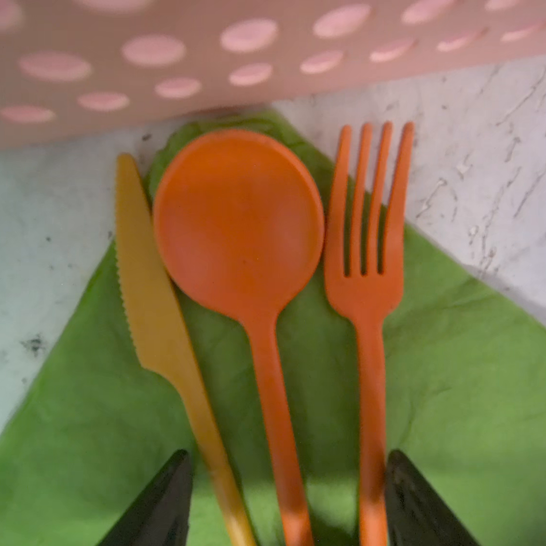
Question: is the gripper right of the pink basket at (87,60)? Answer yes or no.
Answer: yes

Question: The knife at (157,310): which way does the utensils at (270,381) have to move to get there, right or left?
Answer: left

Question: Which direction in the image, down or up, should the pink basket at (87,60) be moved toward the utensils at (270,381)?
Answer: down

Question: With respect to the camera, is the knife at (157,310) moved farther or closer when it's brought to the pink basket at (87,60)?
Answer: closer

